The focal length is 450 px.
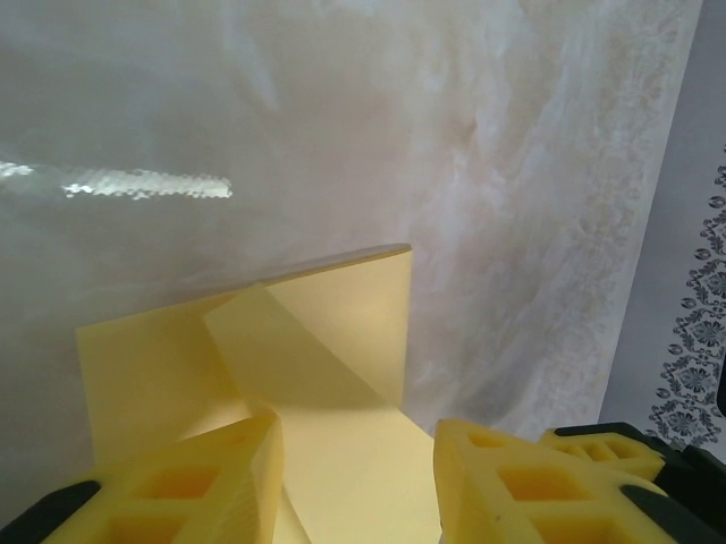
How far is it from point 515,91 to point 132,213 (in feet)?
0.486

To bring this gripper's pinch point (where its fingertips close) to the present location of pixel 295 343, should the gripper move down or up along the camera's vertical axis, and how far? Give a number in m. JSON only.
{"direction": "up", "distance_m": 0.018}

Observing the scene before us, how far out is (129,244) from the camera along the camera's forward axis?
0.075 m

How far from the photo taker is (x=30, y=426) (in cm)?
7.0

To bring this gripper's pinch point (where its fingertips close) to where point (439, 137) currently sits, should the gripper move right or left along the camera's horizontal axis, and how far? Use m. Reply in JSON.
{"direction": "right", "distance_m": 0.025}

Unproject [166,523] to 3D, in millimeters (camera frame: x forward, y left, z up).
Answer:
(58, 25, -32)

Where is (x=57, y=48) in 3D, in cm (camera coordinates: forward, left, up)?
(6.2, 4.2, 3.2)

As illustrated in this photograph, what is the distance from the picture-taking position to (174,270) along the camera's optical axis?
0.082 meters

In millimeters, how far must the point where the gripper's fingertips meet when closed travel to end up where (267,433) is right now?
22

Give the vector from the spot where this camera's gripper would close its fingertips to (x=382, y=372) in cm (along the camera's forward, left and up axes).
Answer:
(5.1, -0.8, 0.3)

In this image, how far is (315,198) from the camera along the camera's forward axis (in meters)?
0.105

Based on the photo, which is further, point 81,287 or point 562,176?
point 562,176

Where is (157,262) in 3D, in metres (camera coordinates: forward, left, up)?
(0.080, 0.036, 0.002)

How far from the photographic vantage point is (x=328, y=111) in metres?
0.101

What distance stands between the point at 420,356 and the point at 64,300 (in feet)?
0.384

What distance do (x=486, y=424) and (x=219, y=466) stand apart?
0.187m

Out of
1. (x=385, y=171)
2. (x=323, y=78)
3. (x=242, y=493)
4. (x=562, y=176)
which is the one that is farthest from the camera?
(x=562, y=176)

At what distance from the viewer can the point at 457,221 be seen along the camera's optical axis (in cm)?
15.8

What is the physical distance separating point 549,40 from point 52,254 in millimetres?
192

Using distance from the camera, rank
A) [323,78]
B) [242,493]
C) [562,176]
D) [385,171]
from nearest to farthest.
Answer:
[242,493] < [323,78] < [385,171] < [562,176]

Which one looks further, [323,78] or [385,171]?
[385,171]

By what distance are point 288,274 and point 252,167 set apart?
0.088ft

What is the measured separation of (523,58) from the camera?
0.547ft

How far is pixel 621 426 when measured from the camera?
17.1 cm

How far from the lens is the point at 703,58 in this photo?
18.80 inches

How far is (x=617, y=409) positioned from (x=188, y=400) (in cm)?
64.6

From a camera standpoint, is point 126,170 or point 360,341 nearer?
point 126,170
